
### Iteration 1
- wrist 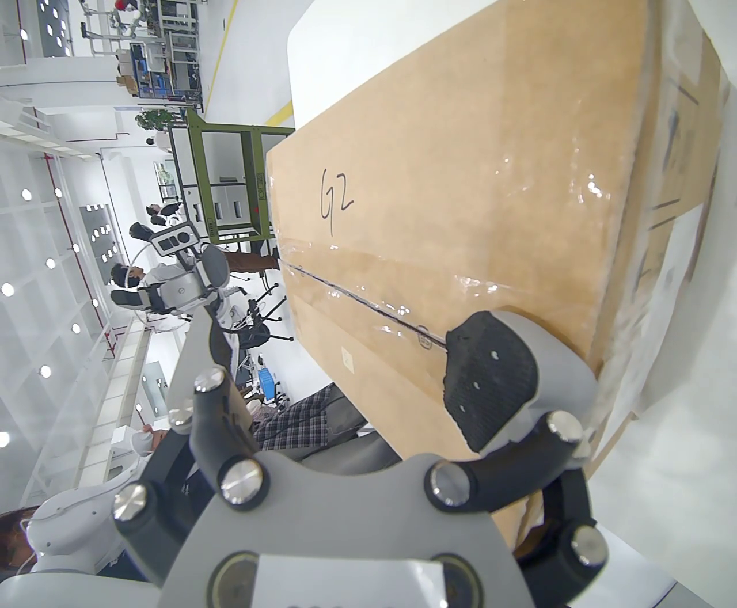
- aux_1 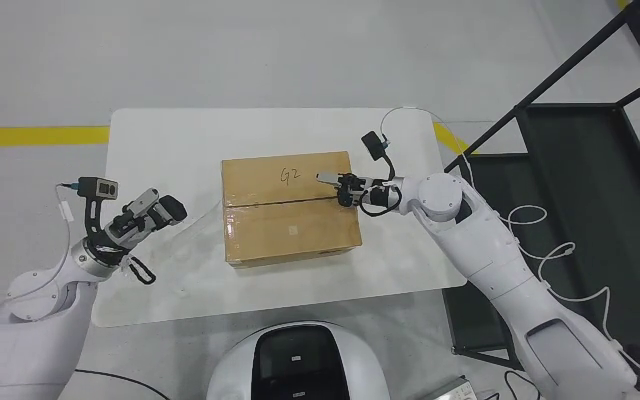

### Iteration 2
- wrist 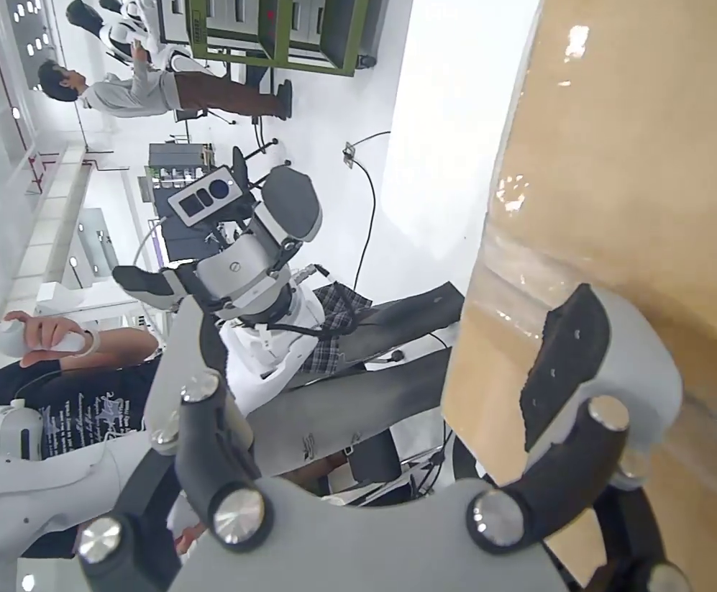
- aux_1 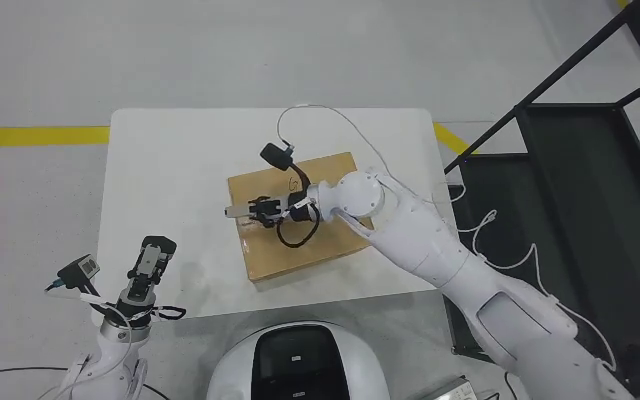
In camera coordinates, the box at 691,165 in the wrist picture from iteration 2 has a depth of 0.08 m.
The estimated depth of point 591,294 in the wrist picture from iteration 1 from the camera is 0.07 m.
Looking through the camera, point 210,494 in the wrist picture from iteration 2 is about 0.07 m away.
